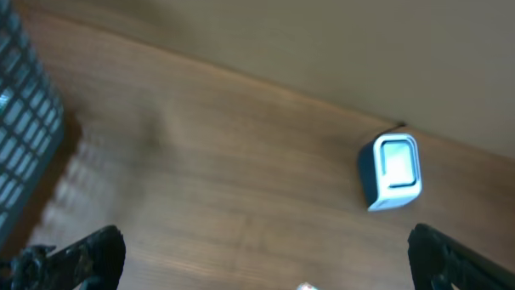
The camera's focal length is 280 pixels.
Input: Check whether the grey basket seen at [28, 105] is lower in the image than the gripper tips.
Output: No
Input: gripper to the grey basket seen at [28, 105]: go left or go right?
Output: Left
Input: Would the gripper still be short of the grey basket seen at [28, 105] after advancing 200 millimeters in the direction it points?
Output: Yes
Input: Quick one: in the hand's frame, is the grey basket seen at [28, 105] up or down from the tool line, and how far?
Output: Down by 32 millimeters
